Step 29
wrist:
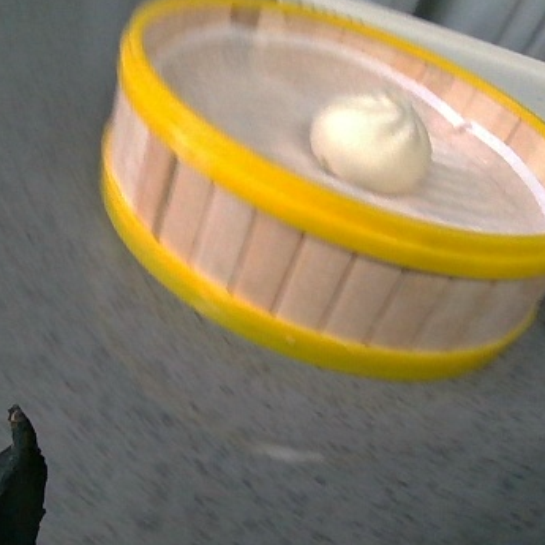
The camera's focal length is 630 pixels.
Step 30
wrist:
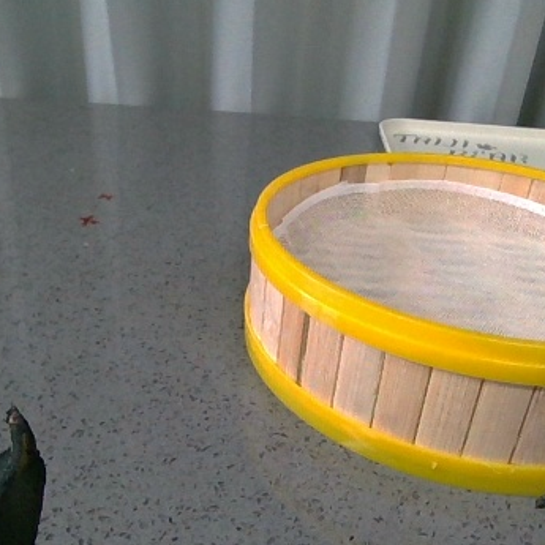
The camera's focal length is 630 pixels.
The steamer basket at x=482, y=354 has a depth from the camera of 21.3 centimeters.
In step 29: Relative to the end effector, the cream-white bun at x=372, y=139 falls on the right.
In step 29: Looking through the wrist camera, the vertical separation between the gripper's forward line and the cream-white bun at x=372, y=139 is 0.4 centimeters up.
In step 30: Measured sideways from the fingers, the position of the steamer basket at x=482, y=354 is 7.2 centimeters to the right.
